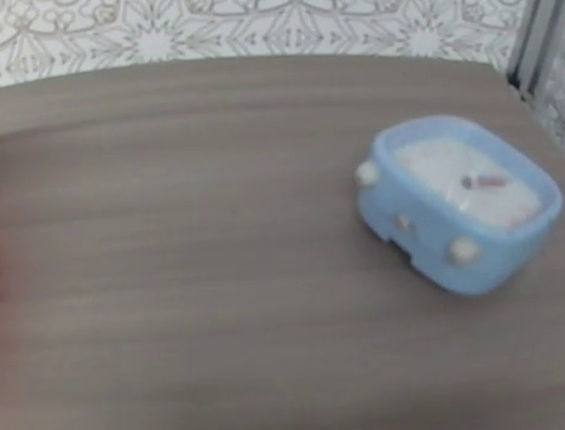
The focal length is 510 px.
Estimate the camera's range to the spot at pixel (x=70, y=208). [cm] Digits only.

27.0

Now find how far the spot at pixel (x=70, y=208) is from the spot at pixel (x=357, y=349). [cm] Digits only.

17.6

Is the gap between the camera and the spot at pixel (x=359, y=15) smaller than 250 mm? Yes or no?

No.

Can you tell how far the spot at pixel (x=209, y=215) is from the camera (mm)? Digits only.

268

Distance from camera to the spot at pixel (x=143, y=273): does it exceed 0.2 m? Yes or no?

Yes.

